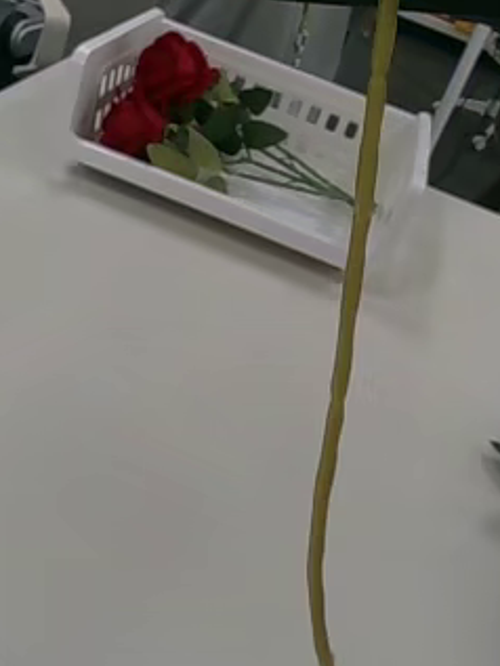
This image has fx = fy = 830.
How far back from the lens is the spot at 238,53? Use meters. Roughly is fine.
I'd estimate 1.00 meters.
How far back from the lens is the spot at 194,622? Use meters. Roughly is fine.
I'd estimate 0.46 meters.
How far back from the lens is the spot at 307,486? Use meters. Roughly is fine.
I'd estimate 0.58 meters.
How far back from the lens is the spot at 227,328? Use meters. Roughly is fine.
I'd estimate 0.70 meters.
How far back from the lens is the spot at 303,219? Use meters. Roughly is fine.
I'd estimate 0.91 meters.
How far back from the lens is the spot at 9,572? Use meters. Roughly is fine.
I'd estimate 0.44 meters.
